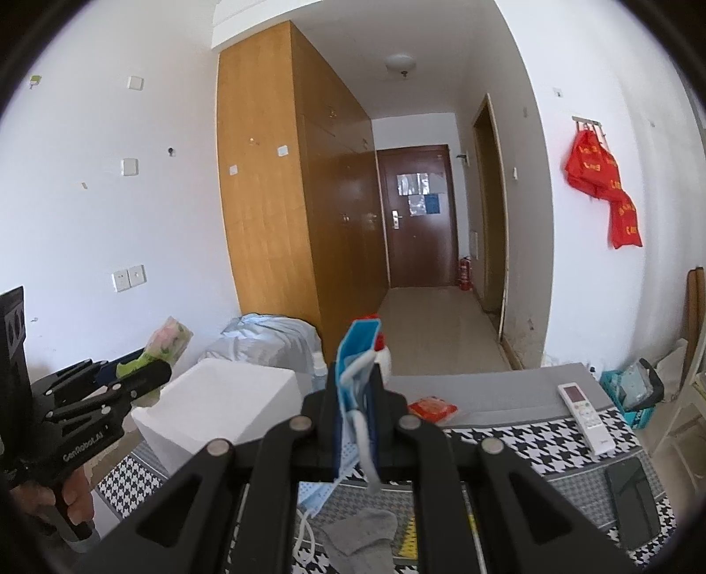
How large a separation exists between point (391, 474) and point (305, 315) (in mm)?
1557

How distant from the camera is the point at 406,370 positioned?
189.6cm

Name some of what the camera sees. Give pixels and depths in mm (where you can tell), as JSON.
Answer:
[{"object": "white remote", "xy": [584, 415]}, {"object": "grey sock", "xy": [359, 530], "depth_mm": 242}, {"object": "houndstooth mat", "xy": [529, 446], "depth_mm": 310}, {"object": "dark phone", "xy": [635, 499]}, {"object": "foam box", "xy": [220, 397], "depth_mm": 291}, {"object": "flowered packet", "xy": [170, 337], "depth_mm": 165}]

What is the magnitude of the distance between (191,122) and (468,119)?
268.0 centimetres

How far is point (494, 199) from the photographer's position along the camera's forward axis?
225.2 cm

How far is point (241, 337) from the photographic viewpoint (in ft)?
4.83

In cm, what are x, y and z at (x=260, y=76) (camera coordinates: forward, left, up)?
(115.8, 56.6, 137.8)

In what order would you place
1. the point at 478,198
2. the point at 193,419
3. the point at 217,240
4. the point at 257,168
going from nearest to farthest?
the point at 193,419 < the point at 257,168 < the point at 217,240 < the point at 478,198

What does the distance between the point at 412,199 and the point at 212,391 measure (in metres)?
3.69

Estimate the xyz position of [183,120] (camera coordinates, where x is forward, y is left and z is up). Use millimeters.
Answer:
(1069, 981, 1040)

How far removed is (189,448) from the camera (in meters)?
0.20

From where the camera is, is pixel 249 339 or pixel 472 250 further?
pixel 472 250

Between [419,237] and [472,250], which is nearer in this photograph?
[472,250]

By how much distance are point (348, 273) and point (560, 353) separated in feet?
5.26

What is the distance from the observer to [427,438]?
7.0cm

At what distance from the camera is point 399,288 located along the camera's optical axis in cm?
391.0

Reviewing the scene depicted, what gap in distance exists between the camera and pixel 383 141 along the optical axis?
3.34m

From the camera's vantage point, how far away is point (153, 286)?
1047 mm
